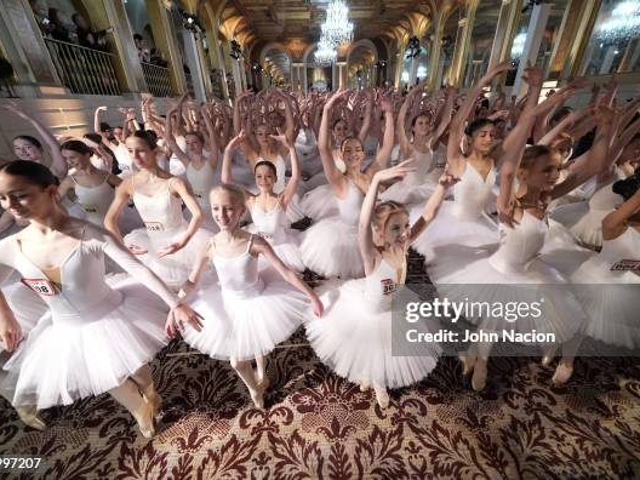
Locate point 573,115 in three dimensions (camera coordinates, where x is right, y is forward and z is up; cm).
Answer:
(225, 244, 110)

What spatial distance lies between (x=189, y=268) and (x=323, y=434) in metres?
1.88

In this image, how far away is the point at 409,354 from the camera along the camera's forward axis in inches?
74.3

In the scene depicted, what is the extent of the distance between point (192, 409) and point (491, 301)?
95.5 inches

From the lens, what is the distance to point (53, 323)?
179cm

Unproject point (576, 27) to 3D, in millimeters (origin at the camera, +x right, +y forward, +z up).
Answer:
(8196, 8807, 6787)

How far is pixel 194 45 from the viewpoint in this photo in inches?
589

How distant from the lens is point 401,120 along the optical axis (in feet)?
12.2

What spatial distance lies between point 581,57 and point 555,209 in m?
9.32

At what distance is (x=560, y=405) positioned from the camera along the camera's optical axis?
207 cm

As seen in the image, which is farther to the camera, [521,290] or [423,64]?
[423,64]

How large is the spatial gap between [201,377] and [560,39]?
44.9ft

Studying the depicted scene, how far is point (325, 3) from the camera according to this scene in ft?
55.6

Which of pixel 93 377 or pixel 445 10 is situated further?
pixel 445 10

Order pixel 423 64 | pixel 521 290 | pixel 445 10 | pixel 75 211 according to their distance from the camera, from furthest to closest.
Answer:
pixel 423 64 > pixel 445 10 > pixel 75 211 > pixel 521 290

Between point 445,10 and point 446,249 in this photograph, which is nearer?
point 446,249

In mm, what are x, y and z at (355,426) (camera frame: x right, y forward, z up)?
(262, 2030, -1352)

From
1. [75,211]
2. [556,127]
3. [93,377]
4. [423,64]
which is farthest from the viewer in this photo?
[423,64]

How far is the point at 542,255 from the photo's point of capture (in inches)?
103

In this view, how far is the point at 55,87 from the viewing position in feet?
22.0

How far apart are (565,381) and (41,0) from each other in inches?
513

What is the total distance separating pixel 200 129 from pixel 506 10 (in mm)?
13830

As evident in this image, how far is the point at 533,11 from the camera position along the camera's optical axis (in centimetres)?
1011
